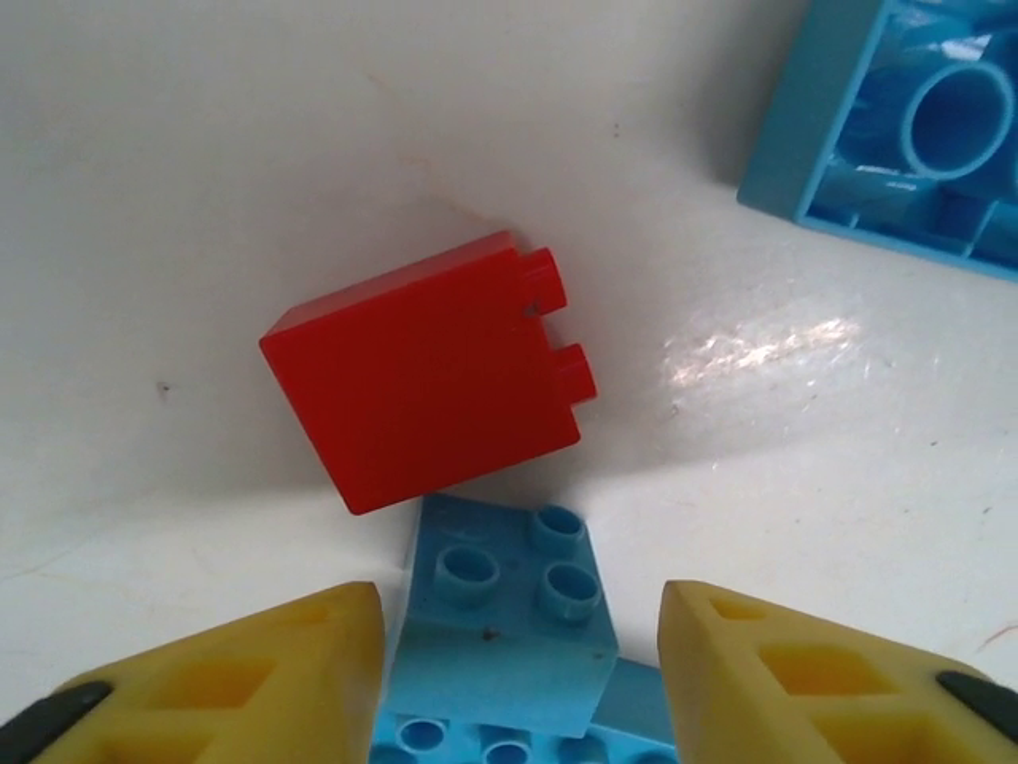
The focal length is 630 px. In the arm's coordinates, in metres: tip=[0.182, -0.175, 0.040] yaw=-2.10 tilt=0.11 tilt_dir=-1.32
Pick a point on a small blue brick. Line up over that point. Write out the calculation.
Small blue brick: at (509, 611)
Spot straight below the gripper: (520, 614)
Gap right in the image ~ -0.002 m
Gap up in the image ~ 0.003 m
Image right, in the arm's axes = (cos(yaw), sin(yaw)) = (cos(-2.10), sin(-2.10)) = (-0.505, -0.863)
Image up, in the arm's axes = (-sin(yaw), cos(yaw)) = (0.863, -0.505)
Move = gap right * image right + gap up * image up = -0.002 * (-0.505, -0.863) + 0.003 * (0.863, -0.505) = (0.004, 0.000) m
Goal = tip + move = (0.182, -0.175) + (0.004, 0.000) = (0.186, -0.175) m
Length of the move = sqrt(0.004**2 + 0.000**2) = 0.004 m
Lined up already (within 0.02 m)? 0.004 < 0.02, so yes
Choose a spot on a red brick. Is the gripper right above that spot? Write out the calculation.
Red brick: at (422, 374)
Spot straight below the gripper: (520, 614)
Gap right in the image ~ -0.013 m
Gap up in the image ~ 0.035 m
Image right, in the arm's axes = (cos(yaw), sin(yaw)) = (cos(-2.10), sin(-2.10)) = (-0.505, -0.863)
Image up, in the arm's axes = (-sin(yaw), cos(yaw)) = (0.863, -0.505)
Move = gap right * image right + gap up * image up = -0.013 * (-0.505, -0.863) + 0.035 * (0.863, -0.505) = (0.037, -0.006) m
Goal = tip + move = (0.182, -0.175) + (0.037, -0.006) = (0.219, -0.181) m
Length of the move = sqrt(0.037**2 + (-0.006)**2) = 0.037 m
Lined up (within 0.02 m)? 0.037 >= 0.02, so no
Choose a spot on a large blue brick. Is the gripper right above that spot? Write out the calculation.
Large blue brick: at (907, 129)
Spot straight below the gripper: (520, 614)
Gap right in the image ~ 0.047 m
Gap up in the image ~ 0.067 m
Image right, in the arm's axes = (cos(yaw), sin(yaw)) = (cos(-2.10), sin(-2.10)) = (-0.505, -0.863)
Image up, in the arm's axes = (-sin(yaw), cos(yaw)) = (0.863, -0.505)
Move = gap right * image right + gap up * image up = 0.047 * (-0.505, -0.863) + 0.067 * (0.863, -0.505) = (0.034, -0.074) m
Goal = tip + move = (0.182, -0.175) + (0.034, -0.074) = (0.216, -0.249) m
Length of the move = sqrt(0.034**2 + (-0.074)**2) = 0.081 m
Lined up (within 0.02 m)? 0.081 >= 0.02, so no
